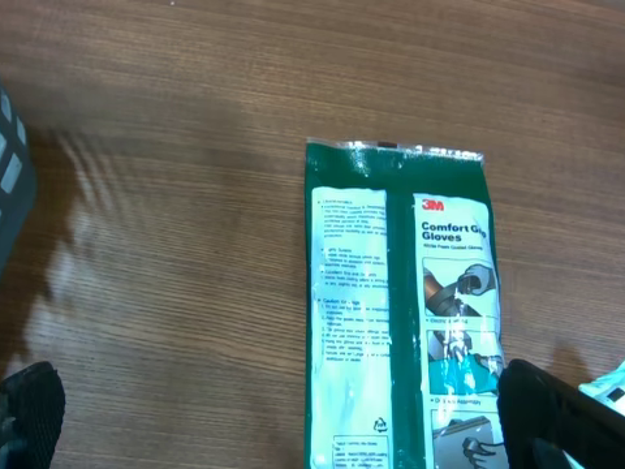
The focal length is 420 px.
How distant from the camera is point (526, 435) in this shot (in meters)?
0.08

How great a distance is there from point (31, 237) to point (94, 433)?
129mm

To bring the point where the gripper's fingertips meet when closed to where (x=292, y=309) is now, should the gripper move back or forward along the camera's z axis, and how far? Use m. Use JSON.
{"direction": "forward", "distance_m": 0.181}

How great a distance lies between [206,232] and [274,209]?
50mm

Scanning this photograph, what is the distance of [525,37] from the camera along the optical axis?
0.40 m

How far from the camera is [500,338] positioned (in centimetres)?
27.8

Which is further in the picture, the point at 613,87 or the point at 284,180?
the point at 613,87

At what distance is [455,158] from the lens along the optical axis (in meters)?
0.33

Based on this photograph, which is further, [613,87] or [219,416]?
[613,87]

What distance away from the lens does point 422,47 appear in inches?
14.59

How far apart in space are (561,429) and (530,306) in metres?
0.26

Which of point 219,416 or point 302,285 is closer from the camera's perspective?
point 219,416

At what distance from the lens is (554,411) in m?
0.07

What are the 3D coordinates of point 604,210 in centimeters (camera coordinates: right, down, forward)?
(22.9, -1.9, 34.5)

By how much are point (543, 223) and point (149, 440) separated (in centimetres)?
31.2

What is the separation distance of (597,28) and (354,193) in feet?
1.03

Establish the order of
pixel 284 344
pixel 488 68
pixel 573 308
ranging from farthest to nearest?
pixel 488 68, pixel 573 308, pixel 284 344

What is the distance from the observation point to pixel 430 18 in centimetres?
38.4

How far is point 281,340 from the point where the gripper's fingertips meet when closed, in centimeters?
17.6

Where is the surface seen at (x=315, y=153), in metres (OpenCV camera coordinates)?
(0.002, -0.060, 0.314)

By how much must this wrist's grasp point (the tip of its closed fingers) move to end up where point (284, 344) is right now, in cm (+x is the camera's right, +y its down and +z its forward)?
(-1.1, 3.6, 17.2)

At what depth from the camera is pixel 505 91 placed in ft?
1.21

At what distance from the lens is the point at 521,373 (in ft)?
0.28

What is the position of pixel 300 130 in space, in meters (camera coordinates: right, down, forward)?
(-0.010, -0.079, 0.321)

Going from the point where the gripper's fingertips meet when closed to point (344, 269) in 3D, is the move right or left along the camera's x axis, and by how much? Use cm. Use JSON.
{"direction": "right", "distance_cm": 2.8}

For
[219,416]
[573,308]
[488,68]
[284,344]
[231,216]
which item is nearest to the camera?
[219,416]

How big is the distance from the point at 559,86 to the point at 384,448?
1.098 ft
